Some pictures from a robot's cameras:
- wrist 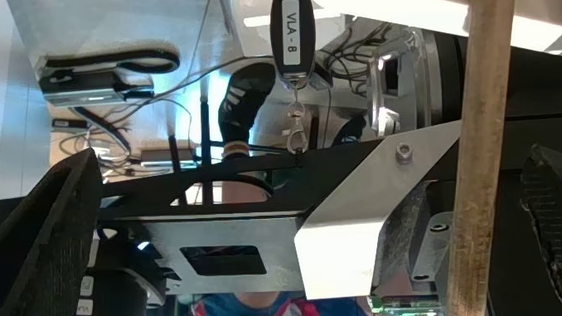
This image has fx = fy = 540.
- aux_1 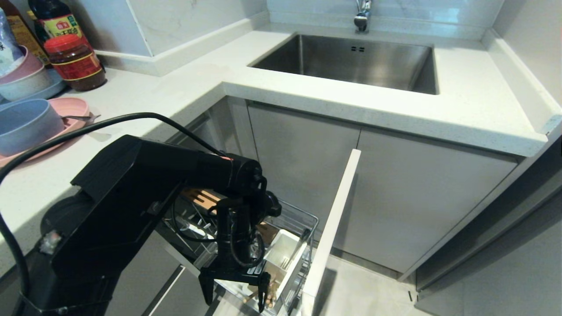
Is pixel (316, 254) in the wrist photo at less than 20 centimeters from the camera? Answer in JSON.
{"value": false}
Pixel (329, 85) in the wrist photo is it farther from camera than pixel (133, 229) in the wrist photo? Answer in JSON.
{"value": true}
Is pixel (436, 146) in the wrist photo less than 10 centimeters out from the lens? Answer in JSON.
{"value": false}
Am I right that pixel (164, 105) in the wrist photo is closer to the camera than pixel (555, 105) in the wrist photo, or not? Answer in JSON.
{"value": false}
